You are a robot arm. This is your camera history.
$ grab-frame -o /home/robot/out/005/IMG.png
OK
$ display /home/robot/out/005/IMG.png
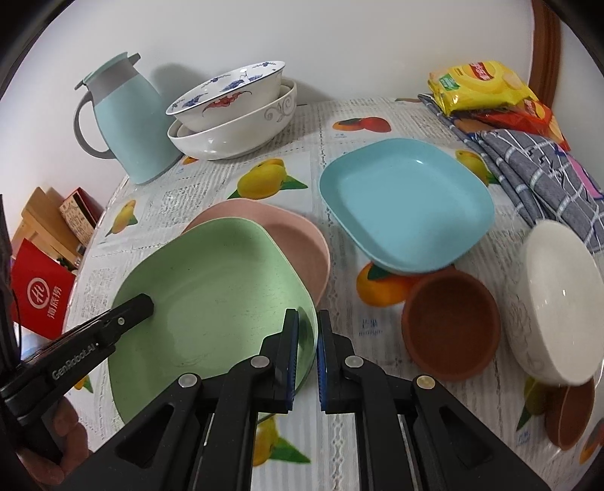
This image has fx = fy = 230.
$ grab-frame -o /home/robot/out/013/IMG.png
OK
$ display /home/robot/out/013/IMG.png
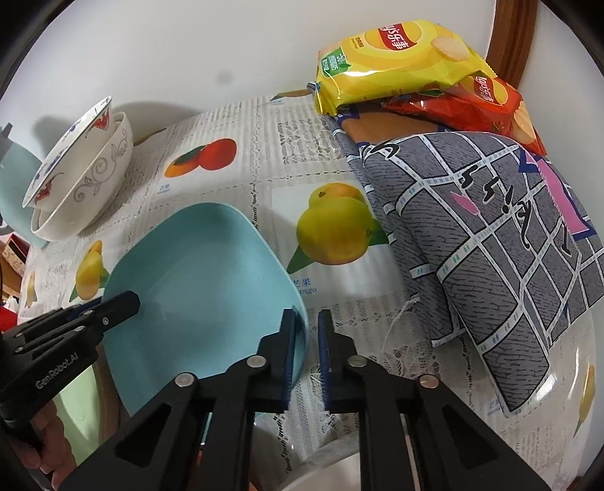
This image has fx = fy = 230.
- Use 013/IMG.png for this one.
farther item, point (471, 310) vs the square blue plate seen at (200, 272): the square blue plate seen at (200, 272)
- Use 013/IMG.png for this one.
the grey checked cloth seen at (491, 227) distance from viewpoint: 11.6cm
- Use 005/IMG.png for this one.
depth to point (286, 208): 21.9cm
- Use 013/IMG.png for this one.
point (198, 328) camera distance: 13.9cm
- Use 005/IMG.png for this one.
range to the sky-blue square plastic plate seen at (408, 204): 19.3cm
